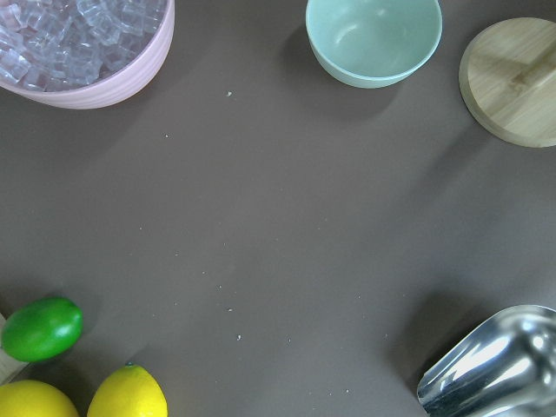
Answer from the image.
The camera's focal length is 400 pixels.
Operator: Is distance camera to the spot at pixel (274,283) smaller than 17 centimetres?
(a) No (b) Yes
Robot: a
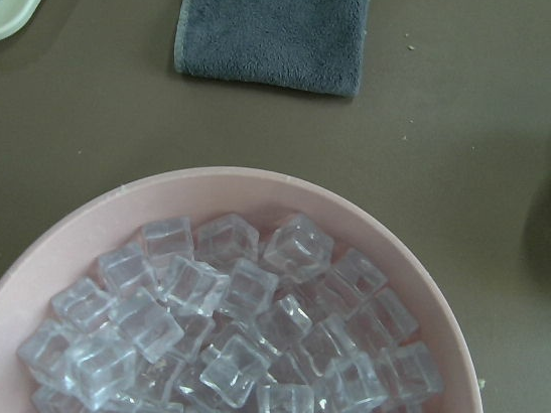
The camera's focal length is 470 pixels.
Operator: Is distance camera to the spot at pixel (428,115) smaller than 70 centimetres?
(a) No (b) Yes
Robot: b
